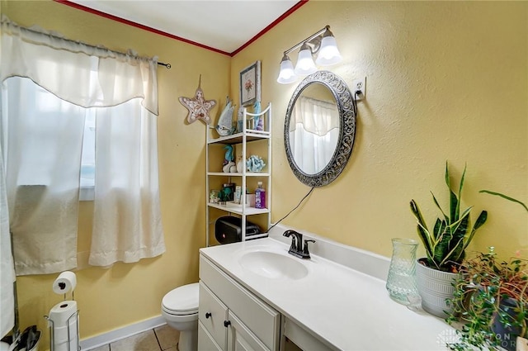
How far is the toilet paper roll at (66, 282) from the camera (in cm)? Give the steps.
Endpoints: (52, 283), (76, 283)
Actual span ~ 14.6 cm
Span in the image = 76 - 52 = 24 px
Focal length ~ 230 px
Distance = focal length * actual span / span in the image = 230 * 14.6 / 24 = 139.9 cm
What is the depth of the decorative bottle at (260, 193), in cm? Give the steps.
Endpoints: (260, 181), (260, 208)
Actual span ~ 21.0 cm
Span in the image = 208 - 181 = 27 px
Distance = focal length * actual span / span in the image = 230 * 21.0 / 27 = 178.9 cm
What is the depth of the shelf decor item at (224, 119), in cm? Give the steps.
Endpoints: (227, 96), (225, 136)
Actual span ~ 34.9 cm
Span in the image = sqrt((227 - 225)**2 + (136 - 96)**2) = 40 px
Distance = focal length * actual span / span in the image = 230 * 34.9 / 40 = 200.7 cm
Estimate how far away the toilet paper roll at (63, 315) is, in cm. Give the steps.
Endpoints: (75, 300), (55, 327)
Actual span ~ 20.0 cm
Span in the image = sqrt((75 - 55)**2 + (327 - 300)**2) = 34 px
Distance = focal length * actual span / span in the image = 230 * 20.0 / 34 = 135.3 cm
